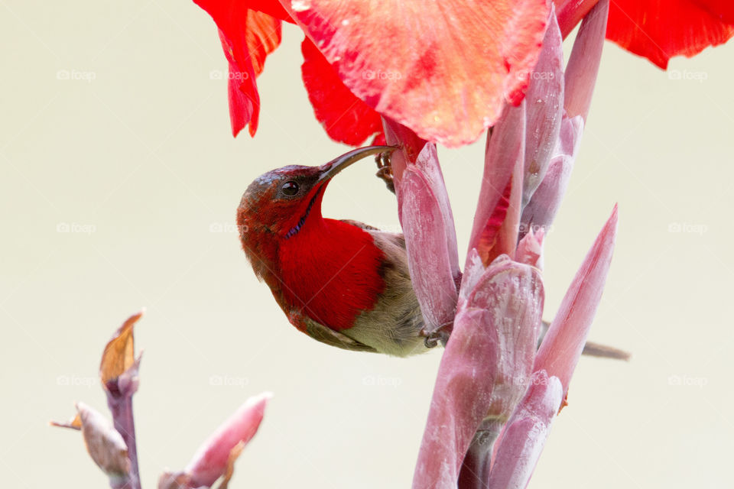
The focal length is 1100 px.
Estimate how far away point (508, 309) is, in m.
0.181
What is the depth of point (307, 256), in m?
0.261
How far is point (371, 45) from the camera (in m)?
0.166
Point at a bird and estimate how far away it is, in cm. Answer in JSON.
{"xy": [338, 262], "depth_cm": 26.6}
